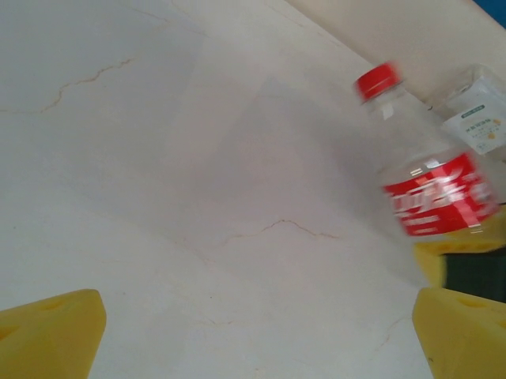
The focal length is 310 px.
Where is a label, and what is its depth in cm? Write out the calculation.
Location: (448, 199)
Edges: (430, 171), (454, 230)
Apparent span = √((454 − 430)² + (230 − 171)²) = 64 px
Real span ≈ 4.6 cm
Distance from the camera = focal length × real span ÷ apparent span = 310 × 4.6 ÷ 64 = 22.3 cm
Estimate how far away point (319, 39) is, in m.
0.418
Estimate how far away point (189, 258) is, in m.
0.252
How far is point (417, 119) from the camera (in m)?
0.452
